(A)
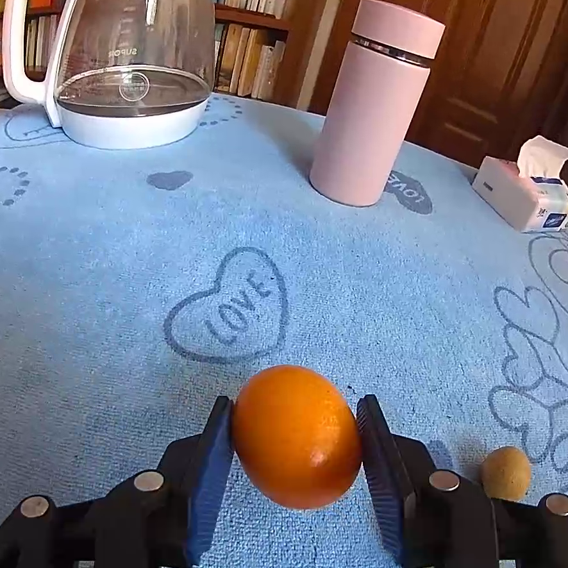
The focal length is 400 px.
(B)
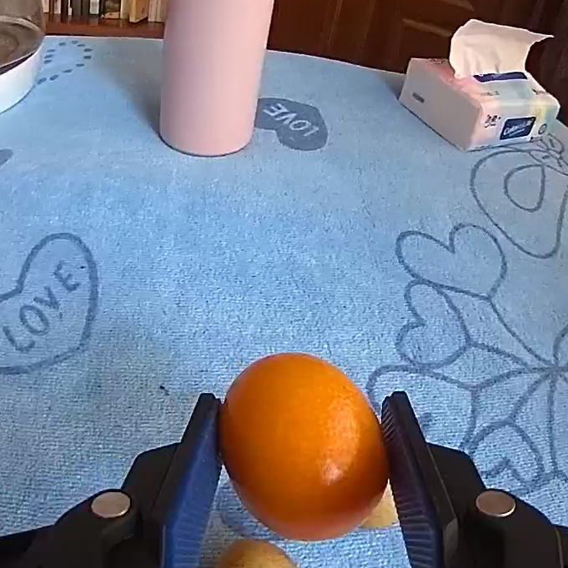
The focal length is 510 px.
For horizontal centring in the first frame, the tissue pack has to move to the left.
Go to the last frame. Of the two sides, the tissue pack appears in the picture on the right.
